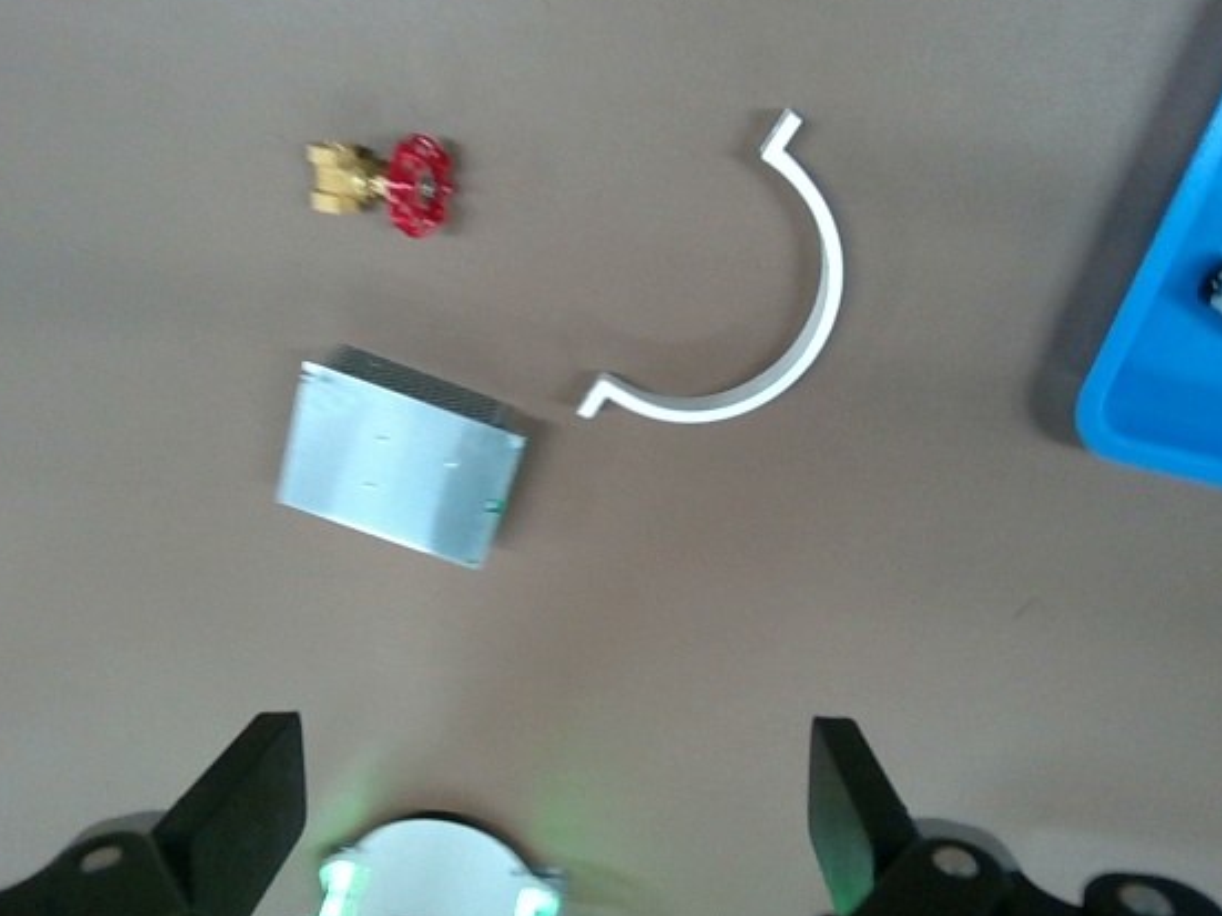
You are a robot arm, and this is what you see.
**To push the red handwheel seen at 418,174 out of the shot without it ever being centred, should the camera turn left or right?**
right

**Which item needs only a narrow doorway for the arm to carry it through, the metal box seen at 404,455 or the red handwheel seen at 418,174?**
the red handwheel

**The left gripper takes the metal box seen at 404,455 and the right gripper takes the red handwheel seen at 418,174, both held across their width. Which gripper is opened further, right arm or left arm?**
left arm

